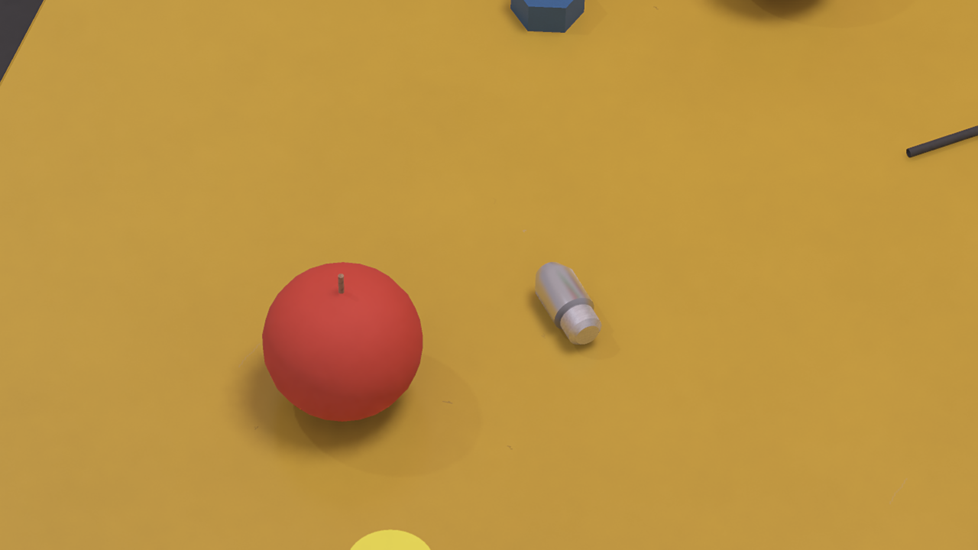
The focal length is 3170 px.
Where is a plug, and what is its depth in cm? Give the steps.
Pixel: (567, 302)
Edge pixels: (549, 314), (585, 291)
Span in pixels = sqrt((585 - 549)^2 + (314 - 291)^2) = 43 px
Real span ≈ 1.9 cm
Depth = focal length * real span / span in pixels = 3170 * 1.9 / 43 = 140.1 cm
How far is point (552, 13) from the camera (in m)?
1.569
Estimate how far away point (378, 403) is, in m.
1.378
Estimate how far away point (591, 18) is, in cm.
158.6
